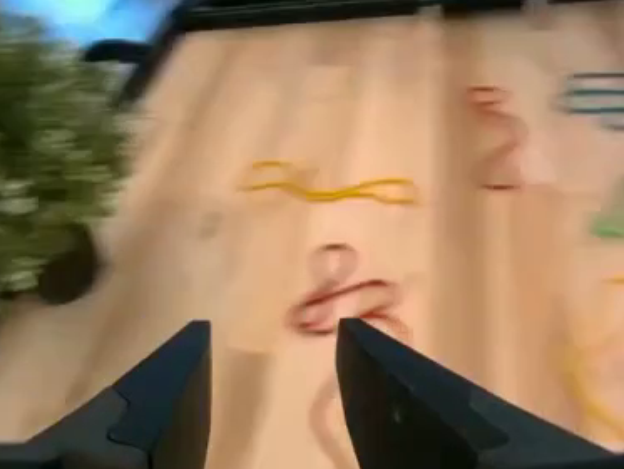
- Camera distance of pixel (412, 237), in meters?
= 0.412
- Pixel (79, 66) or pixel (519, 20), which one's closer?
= pixel (79, 66)
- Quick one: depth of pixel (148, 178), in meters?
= 0.495
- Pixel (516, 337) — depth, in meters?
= 0.346
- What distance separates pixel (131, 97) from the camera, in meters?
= 0.597
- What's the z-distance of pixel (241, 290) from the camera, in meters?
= 0.389
